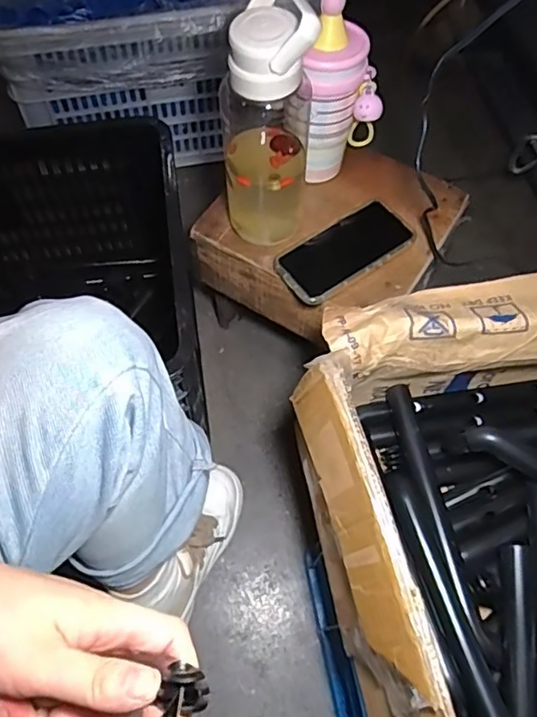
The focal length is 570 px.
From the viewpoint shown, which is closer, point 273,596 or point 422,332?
point 422,332

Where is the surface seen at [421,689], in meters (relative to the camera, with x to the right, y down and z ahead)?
(0.099, 0.216, 0.392)

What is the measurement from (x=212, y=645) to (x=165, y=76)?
0.805m

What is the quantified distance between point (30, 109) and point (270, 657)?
2.879ft

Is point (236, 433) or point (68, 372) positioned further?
point (236, 433)

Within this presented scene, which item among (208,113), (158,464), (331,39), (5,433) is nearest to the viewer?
(5,433)

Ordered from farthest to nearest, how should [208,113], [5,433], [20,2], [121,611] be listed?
1. [208,113]
2. [20,2]
3. [5,433]
4. [121,611]

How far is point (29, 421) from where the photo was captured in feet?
1.224

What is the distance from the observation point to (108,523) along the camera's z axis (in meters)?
0.477

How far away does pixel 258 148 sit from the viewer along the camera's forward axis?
24.25 inches

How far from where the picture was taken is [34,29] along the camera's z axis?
0.763 m

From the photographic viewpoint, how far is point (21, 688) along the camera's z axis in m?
0.258

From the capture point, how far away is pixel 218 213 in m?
0.703

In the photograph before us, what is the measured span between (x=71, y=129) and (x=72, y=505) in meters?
0.486

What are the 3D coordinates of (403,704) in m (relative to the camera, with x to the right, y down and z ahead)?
(0.094, 0.244, 0.423)

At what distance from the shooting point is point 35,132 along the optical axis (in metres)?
0.673

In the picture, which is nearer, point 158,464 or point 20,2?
point 158,464

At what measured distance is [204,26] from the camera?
801 mm

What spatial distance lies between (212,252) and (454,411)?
13.45 inches

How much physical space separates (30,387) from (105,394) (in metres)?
0.049

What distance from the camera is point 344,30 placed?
1.911 ft

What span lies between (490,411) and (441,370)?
9.4cm

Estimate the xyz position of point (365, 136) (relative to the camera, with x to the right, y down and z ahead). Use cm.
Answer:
(11.9, -27.5, 70.1)
